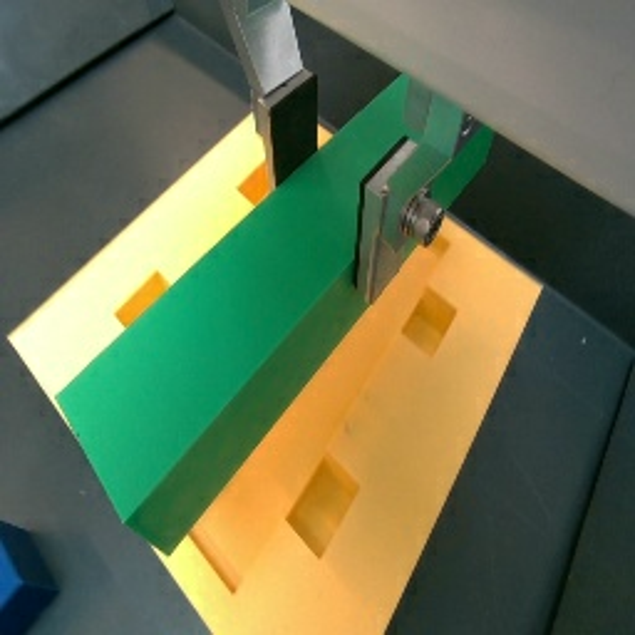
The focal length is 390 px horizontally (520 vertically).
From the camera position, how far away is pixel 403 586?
17.4 centimetres

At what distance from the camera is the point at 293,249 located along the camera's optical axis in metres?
0.130

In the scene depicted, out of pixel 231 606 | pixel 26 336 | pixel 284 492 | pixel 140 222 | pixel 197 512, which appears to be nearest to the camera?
pixel 197 512

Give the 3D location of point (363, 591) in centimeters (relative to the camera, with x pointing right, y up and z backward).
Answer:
(2.4, -9.3, -17.3)

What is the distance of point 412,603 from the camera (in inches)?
8.61

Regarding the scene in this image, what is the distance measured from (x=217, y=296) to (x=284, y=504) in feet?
0.359

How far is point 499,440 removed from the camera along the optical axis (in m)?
0.258

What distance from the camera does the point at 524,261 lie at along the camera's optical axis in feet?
1.028

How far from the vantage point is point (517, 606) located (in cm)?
21.9

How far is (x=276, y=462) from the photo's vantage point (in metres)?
0.207

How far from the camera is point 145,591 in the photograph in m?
0.219

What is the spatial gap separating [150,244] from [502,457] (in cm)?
25.4

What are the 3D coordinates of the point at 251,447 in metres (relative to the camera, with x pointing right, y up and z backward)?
(-0.020, -0.033, -0.129)

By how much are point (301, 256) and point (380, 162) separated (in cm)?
3.5

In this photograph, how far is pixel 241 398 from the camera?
0.111 m

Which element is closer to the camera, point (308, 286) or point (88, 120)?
point (308, 286)

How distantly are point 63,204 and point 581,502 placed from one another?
43.2 centimetres

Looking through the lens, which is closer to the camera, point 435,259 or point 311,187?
point 311,187

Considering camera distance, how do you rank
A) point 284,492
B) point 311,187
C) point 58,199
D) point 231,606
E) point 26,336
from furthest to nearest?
point 58,199 → point 26,336 → point 284,492 → point 231,606 → point 311,187

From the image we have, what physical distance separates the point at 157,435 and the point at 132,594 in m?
0.163

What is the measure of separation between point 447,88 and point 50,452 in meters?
0.283

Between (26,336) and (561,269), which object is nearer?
(26,336)

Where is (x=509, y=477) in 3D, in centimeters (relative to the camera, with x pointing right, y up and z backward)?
(12.9, -7.8, -24.8)
